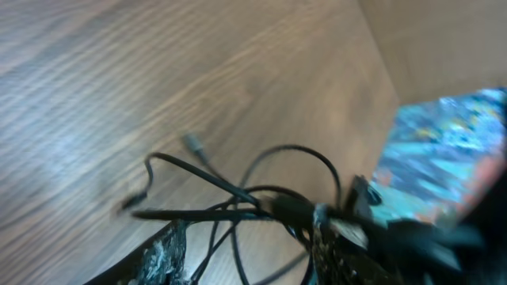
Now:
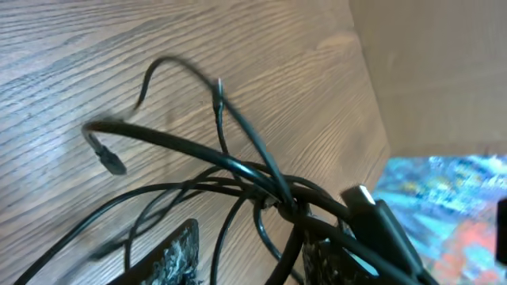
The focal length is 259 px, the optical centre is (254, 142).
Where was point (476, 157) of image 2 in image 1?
[490, 91]
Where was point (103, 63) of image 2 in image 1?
[91, 46]
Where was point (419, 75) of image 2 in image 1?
[420, 14]
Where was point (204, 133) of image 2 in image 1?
[206, 104]
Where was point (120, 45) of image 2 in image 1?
[105, 25]
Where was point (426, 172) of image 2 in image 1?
[439, 115]
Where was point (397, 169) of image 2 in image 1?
[408, 117]
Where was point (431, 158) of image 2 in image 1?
[442, 100]
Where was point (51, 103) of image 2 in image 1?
[48, 93]
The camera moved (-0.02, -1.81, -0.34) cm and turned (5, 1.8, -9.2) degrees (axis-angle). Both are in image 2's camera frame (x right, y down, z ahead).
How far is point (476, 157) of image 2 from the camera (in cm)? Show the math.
Same point in image 1: (490, 91)
Lens distortion: small
With the camera's turn undone = (490, 91) rotated by (-5, -1.8, 9.2) degrees = (477, 151)
Parallax in y = 151 - 157 = -6 px, too small to triangulate
Estimated depth ~ 72.1 cm
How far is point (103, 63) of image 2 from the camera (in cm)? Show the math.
Same point in image 1: (91, 46)
Lens distortion: small
With the camera's turn undone = (91, 46) rotated by (-5, -1.8, 9.2) degrees = (101, 44)
Parallax in y = 44 - 63 = -19 px
Pixels from centre = 44 - 142 = -98 px
Depth = (focal length * move down - pixels from centre * move ahead) / parallax = (259 * (-1.81) - (-98) * (-0.34)) / (-19) = (-468.79 - 33.32) / (-19) = -502.11 / (-19) = 26.4 cm
